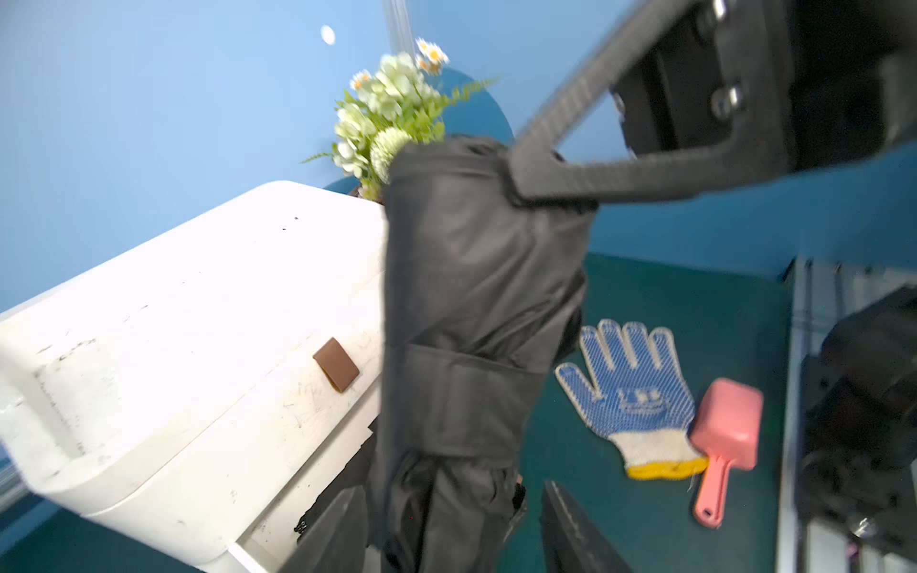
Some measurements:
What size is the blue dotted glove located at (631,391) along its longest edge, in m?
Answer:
0.201 metres
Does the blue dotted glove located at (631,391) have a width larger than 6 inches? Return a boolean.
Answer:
false
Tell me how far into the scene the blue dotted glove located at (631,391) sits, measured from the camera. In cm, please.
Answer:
37.6 centimetres
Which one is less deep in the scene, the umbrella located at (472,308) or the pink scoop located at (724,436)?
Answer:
the umbrella
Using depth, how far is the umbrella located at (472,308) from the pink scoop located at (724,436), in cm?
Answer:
34.3 centimetres
